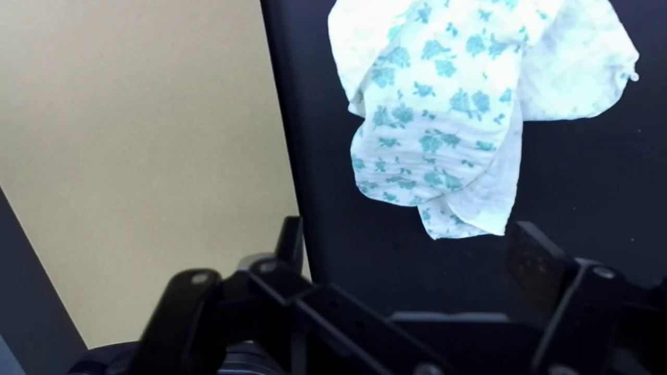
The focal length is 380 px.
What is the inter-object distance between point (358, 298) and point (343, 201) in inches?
4.34

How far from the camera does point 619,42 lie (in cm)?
25.0

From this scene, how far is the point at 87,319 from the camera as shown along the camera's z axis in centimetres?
45.9

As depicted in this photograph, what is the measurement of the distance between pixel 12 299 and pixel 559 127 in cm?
61.2

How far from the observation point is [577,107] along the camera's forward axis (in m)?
0.270

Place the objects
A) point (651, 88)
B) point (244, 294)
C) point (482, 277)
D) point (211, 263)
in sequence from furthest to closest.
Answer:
point (211, 263)
point (482, 277)
point (651, 88)
point (244, 294)

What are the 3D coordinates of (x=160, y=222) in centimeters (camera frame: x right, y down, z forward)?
(-17.3, 3.3, 37.8)

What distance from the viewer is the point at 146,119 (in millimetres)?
331

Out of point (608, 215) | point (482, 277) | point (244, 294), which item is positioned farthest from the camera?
point (482, 277)

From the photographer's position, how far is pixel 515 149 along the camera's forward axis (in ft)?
0.891

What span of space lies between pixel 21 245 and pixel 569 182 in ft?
1.795

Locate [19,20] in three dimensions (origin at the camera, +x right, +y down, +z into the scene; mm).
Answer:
(-256, -137, 310)

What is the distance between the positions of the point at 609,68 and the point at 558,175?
0.083 m

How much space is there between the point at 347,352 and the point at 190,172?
304mm

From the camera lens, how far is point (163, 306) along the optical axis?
0.097 meters

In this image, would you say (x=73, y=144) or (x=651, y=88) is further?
(x=73, y=144)

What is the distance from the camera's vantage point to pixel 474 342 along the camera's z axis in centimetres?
8.8

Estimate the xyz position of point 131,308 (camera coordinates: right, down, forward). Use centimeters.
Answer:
(-23.4, 13.7, 44.0)

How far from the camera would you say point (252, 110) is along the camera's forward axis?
1.025 feet

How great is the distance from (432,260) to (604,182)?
0.149m

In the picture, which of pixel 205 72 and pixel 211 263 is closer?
pixel 205 72

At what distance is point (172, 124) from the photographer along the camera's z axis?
0.329 meters

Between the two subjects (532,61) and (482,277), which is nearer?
(532,61)
